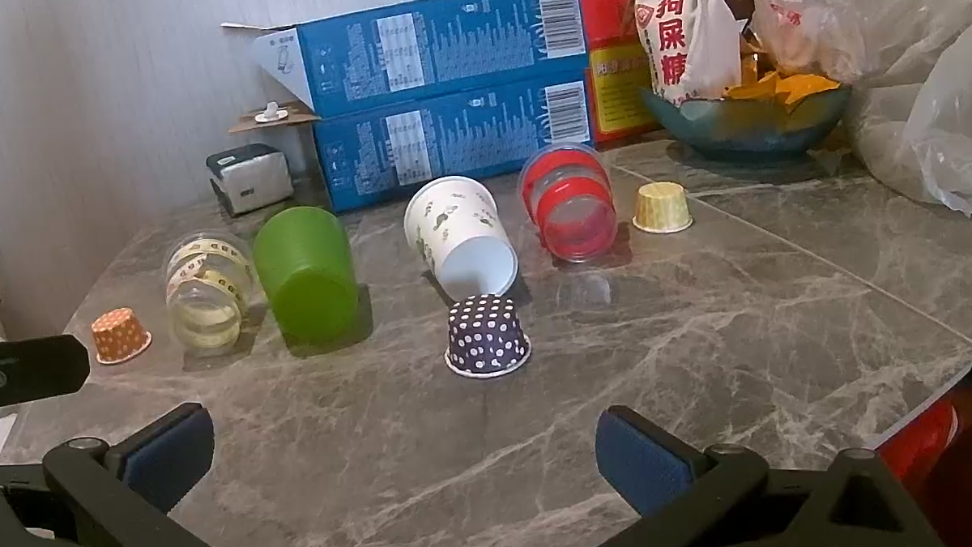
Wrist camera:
### To set a block down between the green cup at x=302, y=247 and the white printed cup at x=455, y=232 in the image, which side of the white printed cup at x=455, y=232 should it go on, left or right?
Left

### Turned a quarter turn clockwise, would the green cup at x=302, y=247 sit above the white printed cup at x=455, y=232 in the picture?
Yes

### If a printer prints this photo starting from its bottom edge, which of the green cup at x=302, y=247 or the navy polka-dot cup at x=487, y=339 gets printed first?
The navy polka-dot cup

